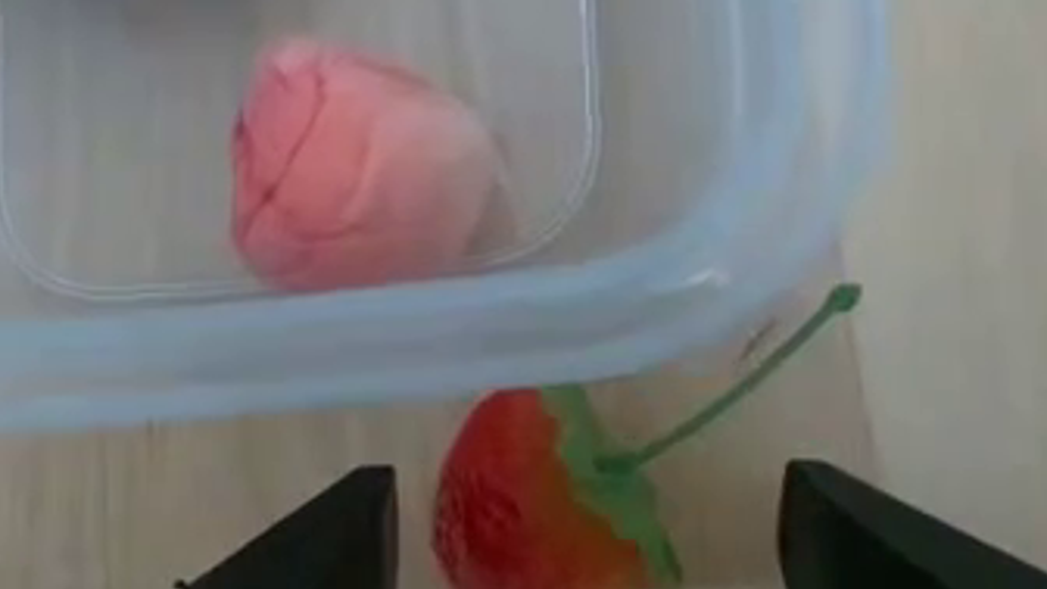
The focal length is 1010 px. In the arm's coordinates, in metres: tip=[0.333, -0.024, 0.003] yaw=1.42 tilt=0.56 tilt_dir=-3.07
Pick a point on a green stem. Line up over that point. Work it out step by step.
Green stem: pixel (749, 378)
Where the gripper would land: (587, 503)
Offset right in the image: about 0.018 m
Offset up in the image: about 0.015 m
Image right, in the arm's axes = (cos(yaw), sin(yaw)) = (cos(1.42), sin(1.42)) = (0.150, 0.989)
Image up, in the arm's axes = (-sin(yaw), cos(yaw)) = (-0.989, 0.150)
Move = offset right * image right + offset up * image up = 0.018 * (0.150, 0.989) + 0.015 * (-0.989, 0.150) = (-0.012, 0.020) m
Goal = tip + move = (0.333, -0.024) + (-0.012, 0.020) = (0.321, -0.004) m
Length of the move = sqrt((-0.012)^2 + 0.020^2) = 0.023 m
Lined up before the move (within 0.02 m)? 0.023 >= 0.02, so no
